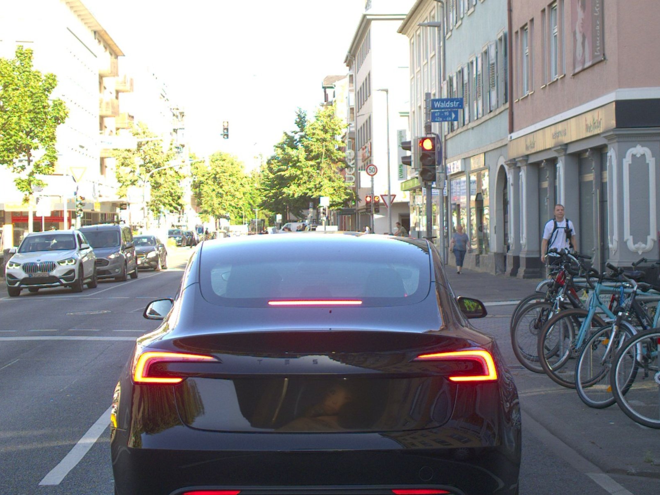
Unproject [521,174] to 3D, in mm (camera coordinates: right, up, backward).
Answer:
(5400, 2049, -39961)

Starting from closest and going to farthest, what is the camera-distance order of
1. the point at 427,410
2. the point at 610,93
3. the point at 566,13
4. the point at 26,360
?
the point at 427,410 → the point at 26,360 → the point at 610,93 → the point at 566,13

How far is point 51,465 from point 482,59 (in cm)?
4051

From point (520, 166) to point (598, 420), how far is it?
30160mm

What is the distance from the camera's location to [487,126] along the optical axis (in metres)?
46.9

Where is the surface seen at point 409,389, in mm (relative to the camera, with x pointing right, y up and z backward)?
(327, -577, -5810)

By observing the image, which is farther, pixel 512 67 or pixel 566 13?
pixel 512 67

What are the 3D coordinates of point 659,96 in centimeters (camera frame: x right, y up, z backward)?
(630, 286, -2708)

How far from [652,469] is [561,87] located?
87.1 ft

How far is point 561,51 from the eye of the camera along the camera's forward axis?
1353 inches

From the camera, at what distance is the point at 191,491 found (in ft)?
18.8

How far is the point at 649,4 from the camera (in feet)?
89.2

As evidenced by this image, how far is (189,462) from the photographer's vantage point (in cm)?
573

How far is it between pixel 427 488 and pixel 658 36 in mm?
22800

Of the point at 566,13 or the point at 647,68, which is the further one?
the point at 566,13

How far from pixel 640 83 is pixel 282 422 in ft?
74.5

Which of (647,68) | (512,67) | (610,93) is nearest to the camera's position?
(647,68)

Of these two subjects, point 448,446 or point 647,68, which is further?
point 647,68

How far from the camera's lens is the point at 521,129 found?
133ft

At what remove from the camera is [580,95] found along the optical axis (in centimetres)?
3219

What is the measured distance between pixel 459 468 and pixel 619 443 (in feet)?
14.0

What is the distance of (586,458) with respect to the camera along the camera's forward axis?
9303 mm

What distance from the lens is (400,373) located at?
584 centimetres
